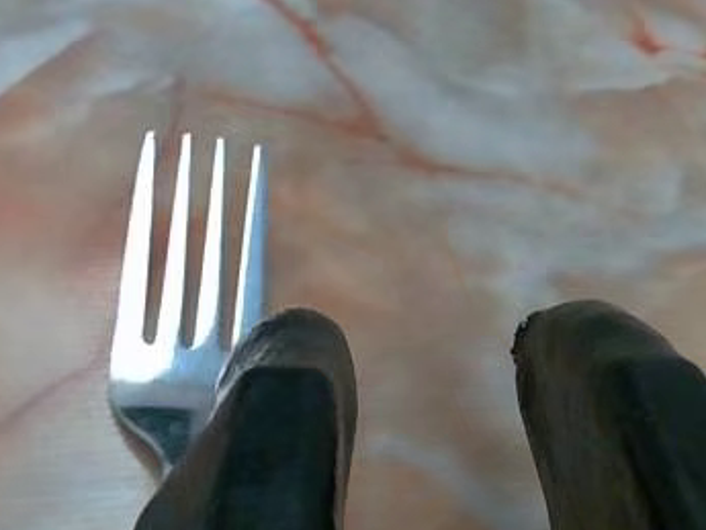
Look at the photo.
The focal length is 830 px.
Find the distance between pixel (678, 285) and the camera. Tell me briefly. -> 0.171m or so.
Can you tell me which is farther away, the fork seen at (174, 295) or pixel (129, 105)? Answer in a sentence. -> I'd go with pixel (129, 105).
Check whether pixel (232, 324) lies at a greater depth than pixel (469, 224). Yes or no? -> No
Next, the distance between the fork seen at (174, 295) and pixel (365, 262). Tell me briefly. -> Just about 0.036m.
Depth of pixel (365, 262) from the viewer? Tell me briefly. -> Somewhere near 0.154m.
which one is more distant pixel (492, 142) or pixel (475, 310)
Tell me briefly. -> Pixel (492, 142).
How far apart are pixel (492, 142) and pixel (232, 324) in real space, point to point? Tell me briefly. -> Straight line: 0.081m.
